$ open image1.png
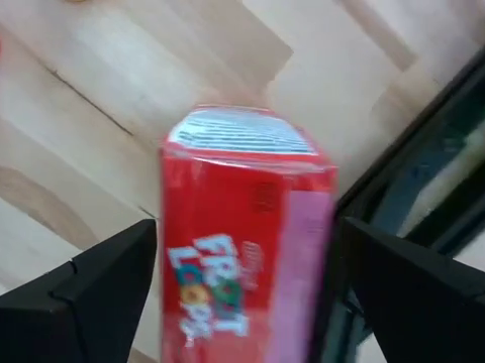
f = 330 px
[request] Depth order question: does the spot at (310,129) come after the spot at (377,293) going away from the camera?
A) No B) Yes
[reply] B
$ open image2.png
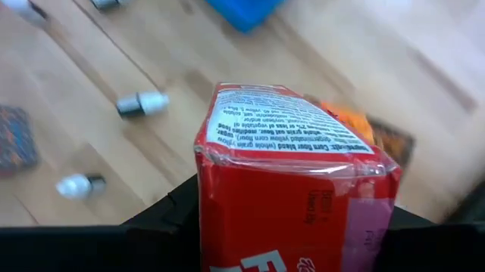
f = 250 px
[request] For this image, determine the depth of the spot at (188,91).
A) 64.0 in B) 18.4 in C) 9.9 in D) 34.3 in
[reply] C
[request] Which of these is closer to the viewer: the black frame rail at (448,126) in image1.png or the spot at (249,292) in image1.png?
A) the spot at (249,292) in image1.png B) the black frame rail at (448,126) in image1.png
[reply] A
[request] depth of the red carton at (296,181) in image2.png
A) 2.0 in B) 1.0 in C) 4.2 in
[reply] A
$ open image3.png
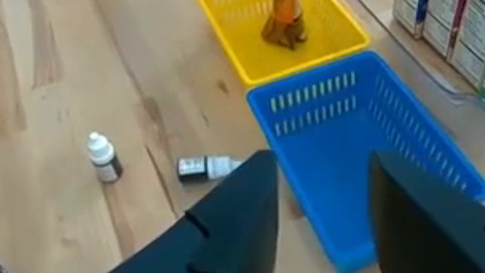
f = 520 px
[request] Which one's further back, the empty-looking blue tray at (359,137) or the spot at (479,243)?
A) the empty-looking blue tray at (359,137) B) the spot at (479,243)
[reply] A
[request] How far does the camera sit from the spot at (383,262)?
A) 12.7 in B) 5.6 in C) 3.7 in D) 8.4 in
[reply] C
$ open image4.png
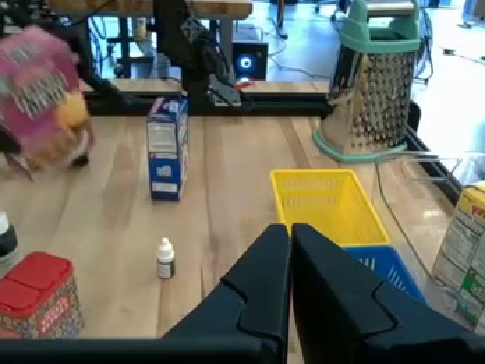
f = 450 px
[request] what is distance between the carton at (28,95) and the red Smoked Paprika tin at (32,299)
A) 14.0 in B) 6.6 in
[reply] B
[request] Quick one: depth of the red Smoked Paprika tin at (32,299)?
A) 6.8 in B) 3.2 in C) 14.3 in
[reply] C
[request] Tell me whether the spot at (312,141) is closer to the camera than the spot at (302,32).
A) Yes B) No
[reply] A
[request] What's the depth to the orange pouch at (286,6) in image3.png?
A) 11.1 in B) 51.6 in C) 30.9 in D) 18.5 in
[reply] D
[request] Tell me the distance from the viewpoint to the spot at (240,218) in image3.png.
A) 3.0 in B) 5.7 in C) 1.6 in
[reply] A
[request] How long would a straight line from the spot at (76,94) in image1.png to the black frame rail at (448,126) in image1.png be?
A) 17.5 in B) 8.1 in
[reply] B
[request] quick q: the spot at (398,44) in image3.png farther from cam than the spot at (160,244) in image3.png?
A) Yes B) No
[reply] A
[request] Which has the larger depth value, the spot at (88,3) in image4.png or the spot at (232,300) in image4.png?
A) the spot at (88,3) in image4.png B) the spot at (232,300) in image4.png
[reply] A
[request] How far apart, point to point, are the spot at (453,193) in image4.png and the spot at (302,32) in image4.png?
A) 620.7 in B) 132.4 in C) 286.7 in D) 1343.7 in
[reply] B
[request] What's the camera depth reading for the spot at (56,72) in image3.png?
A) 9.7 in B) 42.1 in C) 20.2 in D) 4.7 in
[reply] C
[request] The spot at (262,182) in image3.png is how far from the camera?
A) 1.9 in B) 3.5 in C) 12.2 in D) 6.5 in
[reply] B
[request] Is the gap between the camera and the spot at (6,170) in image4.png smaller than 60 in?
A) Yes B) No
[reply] A
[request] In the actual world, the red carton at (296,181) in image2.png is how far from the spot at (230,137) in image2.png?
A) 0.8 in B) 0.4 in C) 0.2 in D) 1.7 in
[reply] A
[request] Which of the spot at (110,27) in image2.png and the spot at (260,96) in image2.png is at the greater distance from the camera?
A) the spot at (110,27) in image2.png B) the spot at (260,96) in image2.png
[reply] A
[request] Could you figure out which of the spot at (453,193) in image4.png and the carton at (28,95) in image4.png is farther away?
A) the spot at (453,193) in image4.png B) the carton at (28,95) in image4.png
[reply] A
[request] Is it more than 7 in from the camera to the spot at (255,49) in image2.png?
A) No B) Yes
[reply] B
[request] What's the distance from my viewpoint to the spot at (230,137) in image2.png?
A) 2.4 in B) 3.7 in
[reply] A
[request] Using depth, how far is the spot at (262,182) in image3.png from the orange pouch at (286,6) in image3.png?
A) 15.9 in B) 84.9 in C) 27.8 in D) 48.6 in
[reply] A
